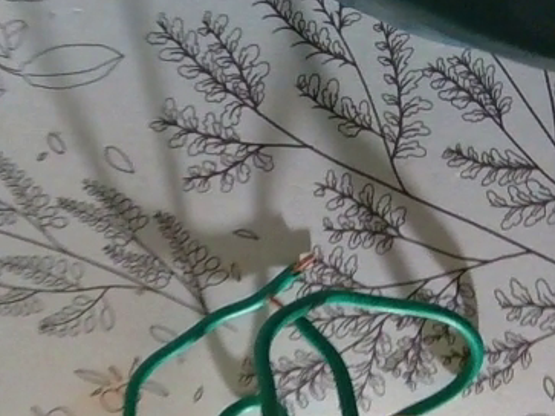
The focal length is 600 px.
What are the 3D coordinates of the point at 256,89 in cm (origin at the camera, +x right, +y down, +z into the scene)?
(-0.4, -2.3, 11.6)

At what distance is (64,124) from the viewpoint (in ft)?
0.39

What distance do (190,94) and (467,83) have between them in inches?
2.08

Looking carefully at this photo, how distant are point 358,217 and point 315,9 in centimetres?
4.0

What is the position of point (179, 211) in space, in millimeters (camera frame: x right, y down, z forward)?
(-20, 1, 119)

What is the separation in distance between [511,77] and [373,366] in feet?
0.20

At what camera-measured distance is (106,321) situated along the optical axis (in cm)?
12.3

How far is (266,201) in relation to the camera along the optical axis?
0.387 feet

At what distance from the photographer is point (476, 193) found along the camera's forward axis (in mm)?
116

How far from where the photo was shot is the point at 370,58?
0.11m

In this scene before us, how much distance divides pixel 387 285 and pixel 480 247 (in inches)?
0.77

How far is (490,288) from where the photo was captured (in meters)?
0.12

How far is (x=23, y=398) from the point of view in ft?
0.41

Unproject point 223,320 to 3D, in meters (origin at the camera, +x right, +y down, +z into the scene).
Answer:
(-0.011, 0.023, 0.121)

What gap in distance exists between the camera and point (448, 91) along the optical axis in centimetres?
11.4

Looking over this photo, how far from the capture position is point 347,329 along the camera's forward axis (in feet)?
0.40

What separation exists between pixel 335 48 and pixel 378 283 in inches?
1.83
